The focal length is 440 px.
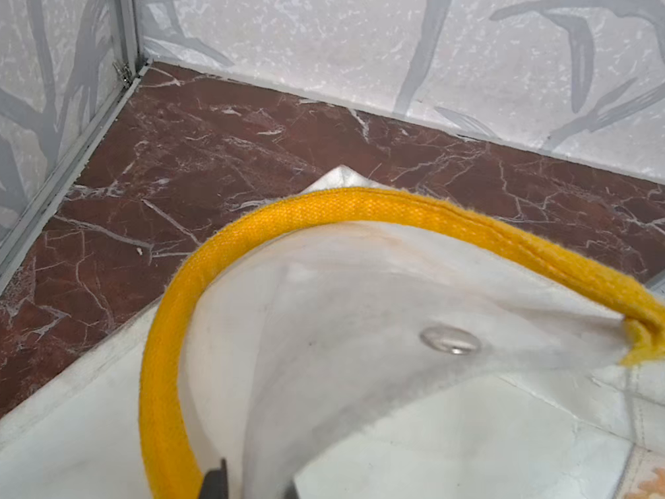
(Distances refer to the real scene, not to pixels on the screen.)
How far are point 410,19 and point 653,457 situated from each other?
468 mm

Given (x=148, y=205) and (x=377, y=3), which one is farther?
(x=377, y=3)

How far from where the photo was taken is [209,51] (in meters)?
0.598

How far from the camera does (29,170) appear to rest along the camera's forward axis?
44.0 cm

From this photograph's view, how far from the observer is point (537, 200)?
0.575 metres

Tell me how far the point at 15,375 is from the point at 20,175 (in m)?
0.223

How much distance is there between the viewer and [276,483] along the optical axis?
8.7 centimetres

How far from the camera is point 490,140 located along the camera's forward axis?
2.129 ft

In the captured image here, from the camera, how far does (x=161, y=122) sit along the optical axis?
1.655ft

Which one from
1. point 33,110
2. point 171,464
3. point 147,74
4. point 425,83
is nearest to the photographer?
point 171,464

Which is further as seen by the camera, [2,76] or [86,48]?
[86,48]

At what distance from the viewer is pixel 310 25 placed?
1.862ft

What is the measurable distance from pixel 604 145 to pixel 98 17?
2.218 ft

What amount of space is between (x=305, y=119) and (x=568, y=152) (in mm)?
365

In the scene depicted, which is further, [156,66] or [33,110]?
[156,66]

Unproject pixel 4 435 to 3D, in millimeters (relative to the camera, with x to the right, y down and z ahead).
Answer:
(-231, 124, 277)

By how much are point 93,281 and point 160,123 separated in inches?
8.49

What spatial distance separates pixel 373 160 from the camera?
55.1 cm

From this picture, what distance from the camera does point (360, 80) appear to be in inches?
24.26

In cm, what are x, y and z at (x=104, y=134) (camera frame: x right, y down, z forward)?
(-26.3, -12.4, 47.1)

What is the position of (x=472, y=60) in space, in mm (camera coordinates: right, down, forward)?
(168, -221, 590)

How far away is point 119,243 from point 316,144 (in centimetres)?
26.1

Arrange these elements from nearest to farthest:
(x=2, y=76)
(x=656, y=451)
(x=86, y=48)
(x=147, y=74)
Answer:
1. (x=656, y=451)
2. (x=2, y=76)
3. (x=86, y=48)
4. (x=147, y=74)
